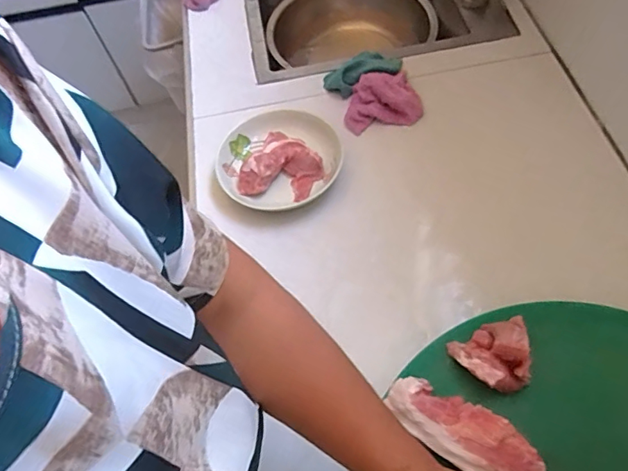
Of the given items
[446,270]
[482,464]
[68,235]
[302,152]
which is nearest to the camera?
[68,235]

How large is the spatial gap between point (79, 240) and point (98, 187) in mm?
29

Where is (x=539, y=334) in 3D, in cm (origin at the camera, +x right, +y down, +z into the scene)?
(25.0, 11.0, 55.2)

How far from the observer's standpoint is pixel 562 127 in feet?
2.437

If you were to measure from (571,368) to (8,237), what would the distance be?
20.90 inches

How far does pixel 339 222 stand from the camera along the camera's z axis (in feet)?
2.250

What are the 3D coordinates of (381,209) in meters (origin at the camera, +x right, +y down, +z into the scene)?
(0.093, -0.036, 0.692)

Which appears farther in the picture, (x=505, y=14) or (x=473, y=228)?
(x=505, y=14)

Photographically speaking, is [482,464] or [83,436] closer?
[83,436]

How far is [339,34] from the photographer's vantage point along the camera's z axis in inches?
45.86

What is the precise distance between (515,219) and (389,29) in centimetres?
64.4

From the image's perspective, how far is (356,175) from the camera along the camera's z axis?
2.355 ft

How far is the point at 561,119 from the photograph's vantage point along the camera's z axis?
0.749 m

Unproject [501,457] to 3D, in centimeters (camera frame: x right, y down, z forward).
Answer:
(16.9, 19.9, 44.8)

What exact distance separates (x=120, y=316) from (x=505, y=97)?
724 millimetres

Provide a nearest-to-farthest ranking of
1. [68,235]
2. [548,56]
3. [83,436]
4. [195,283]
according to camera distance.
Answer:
[83,436], [68,235], [195,283], [548,56]

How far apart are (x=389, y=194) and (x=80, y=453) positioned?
56.5 centimetres

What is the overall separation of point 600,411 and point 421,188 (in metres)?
0.348

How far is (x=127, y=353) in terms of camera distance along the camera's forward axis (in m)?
0.224

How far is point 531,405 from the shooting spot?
1.679 feet

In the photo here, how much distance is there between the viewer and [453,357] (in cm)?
53.1

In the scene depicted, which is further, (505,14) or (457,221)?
(505,14)

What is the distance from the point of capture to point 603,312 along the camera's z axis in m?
0.553
